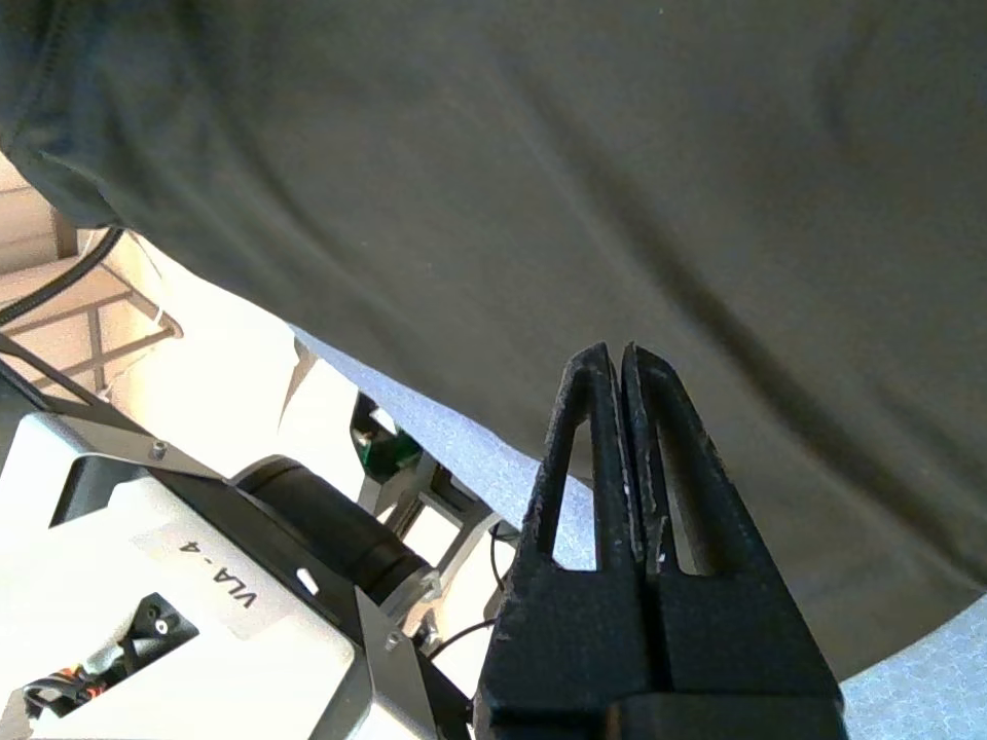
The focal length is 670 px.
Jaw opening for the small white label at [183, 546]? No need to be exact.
4 cm
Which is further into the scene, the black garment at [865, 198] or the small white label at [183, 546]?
I think the small white label.
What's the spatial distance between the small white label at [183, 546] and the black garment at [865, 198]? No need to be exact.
About 45 cm, straight-line.
